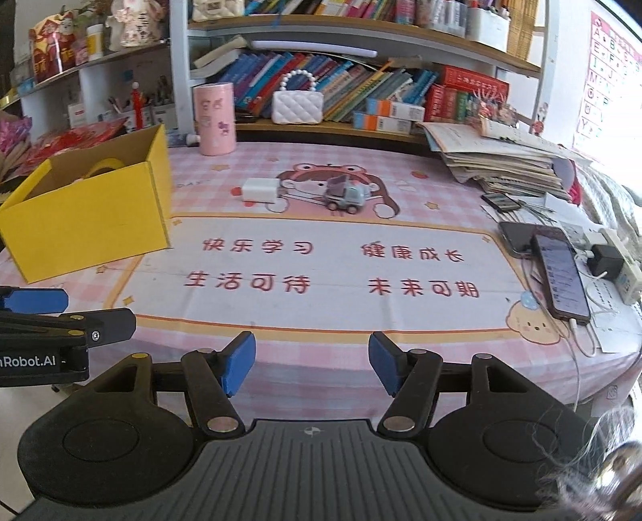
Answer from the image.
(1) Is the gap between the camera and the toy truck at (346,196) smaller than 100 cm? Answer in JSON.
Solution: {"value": true}
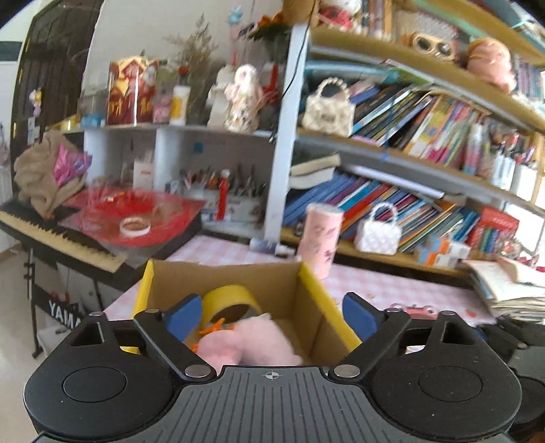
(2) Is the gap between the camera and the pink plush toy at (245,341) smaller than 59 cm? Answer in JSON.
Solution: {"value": true}
